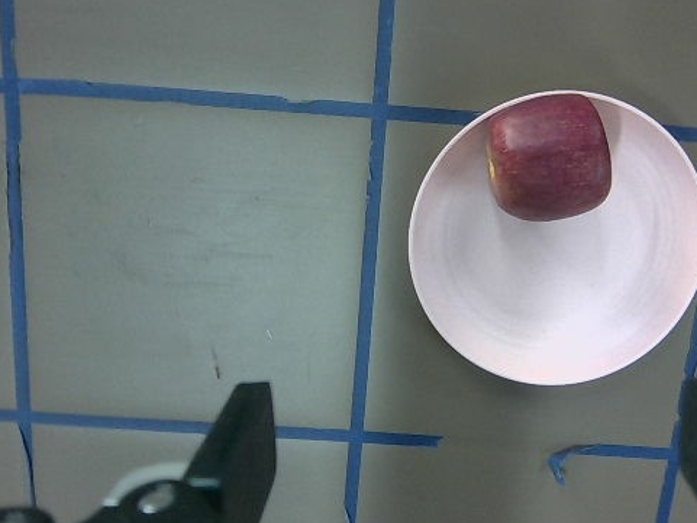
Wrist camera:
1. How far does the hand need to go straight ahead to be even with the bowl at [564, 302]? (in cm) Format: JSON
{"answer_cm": 31.0}
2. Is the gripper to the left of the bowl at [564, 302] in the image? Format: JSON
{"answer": true}
